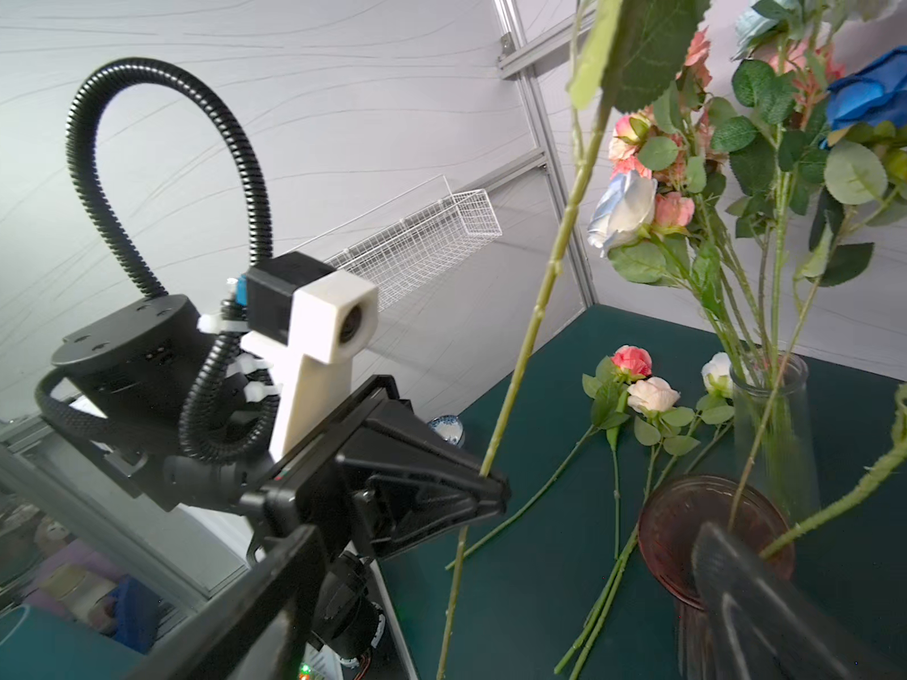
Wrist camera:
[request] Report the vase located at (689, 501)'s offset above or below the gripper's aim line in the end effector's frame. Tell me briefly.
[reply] Move 6.4 inches down.
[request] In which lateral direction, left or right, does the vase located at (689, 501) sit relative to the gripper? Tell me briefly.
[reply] That's right.
